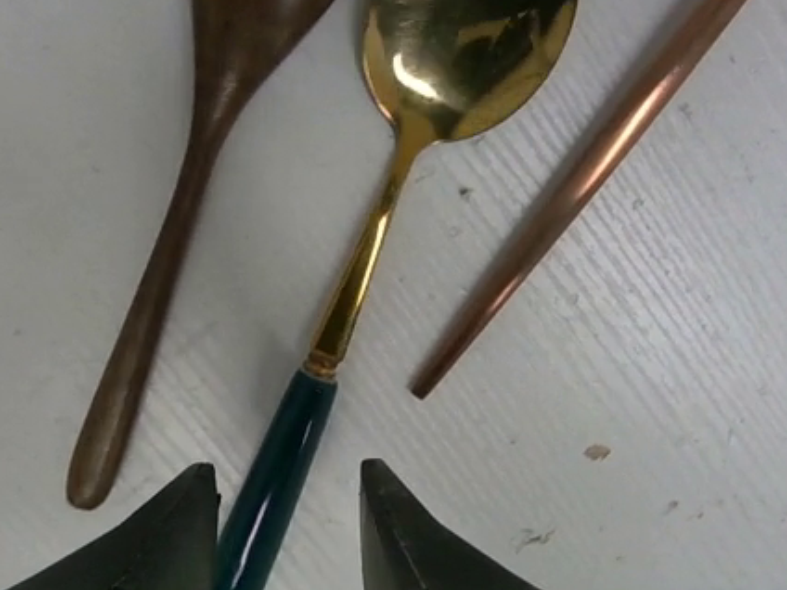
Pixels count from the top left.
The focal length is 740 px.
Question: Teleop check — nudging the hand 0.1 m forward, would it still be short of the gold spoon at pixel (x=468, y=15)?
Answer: no

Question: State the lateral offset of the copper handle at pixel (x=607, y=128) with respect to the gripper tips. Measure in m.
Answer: right 0.067 m

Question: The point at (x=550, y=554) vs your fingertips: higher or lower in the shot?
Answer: lower

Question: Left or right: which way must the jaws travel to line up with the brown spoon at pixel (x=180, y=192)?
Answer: left

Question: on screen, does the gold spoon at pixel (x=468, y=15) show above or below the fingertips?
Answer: above

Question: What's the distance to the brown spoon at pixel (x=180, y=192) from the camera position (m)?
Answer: 0.159 m

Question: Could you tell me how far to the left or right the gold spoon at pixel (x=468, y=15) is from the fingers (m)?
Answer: right 0.036 m

